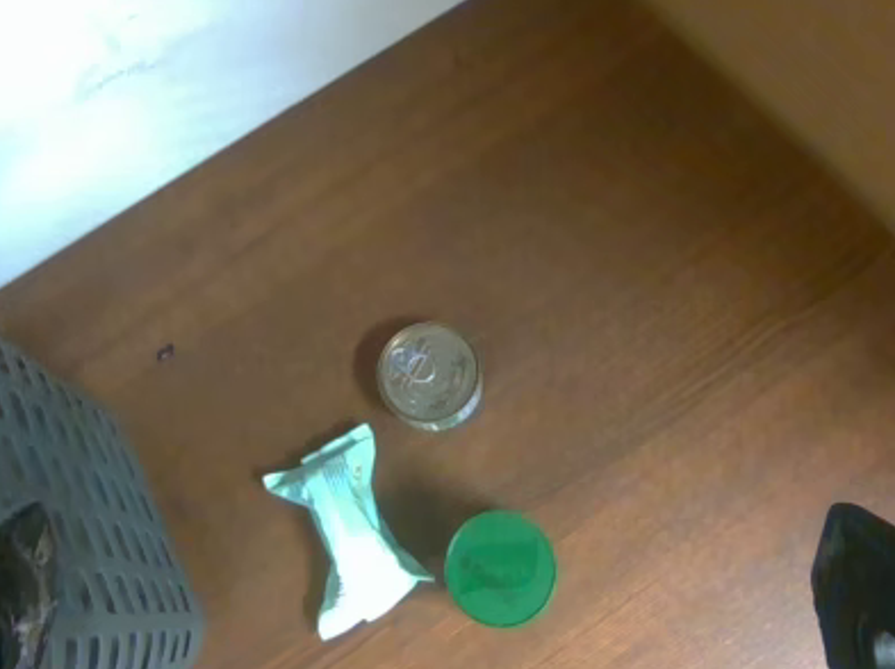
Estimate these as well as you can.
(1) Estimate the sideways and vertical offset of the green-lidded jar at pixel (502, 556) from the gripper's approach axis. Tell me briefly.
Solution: It's 34 millimetres right and 263 millimetres down.
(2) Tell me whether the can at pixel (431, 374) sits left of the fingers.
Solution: Yep
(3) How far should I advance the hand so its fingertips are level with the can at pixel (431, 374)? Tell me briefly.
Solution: It's 386 millimetres.
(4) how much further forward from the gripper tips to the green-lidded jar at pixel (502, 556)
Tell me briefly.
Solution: That'd be 255 millimetres.
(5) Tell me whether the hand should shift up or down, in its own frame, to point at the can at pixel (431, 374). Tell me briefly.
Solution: The gripper should go down.
